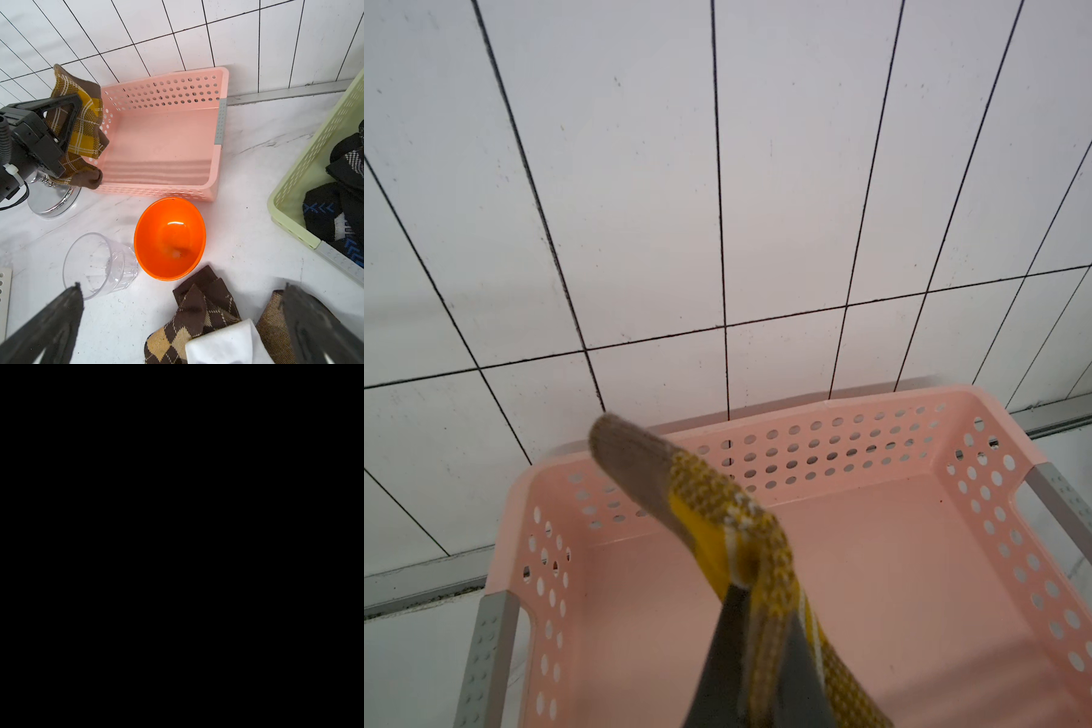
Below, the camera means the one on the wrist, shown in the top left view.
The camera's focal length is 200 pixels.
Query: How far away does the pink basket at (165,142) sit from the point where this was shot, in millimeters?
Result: 434
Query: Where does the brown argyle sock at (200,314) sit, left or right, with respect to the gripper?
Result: right
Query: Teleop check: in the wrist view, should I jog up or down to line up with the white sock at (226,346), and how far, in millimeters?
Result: down: 175
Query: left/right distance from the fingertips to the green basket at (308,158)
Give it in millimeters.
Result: right: 167
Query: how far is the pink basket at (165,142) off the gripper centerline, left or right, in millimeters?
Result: left: 36
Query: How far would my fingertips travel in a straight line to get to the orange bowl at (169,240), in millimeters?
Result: 246
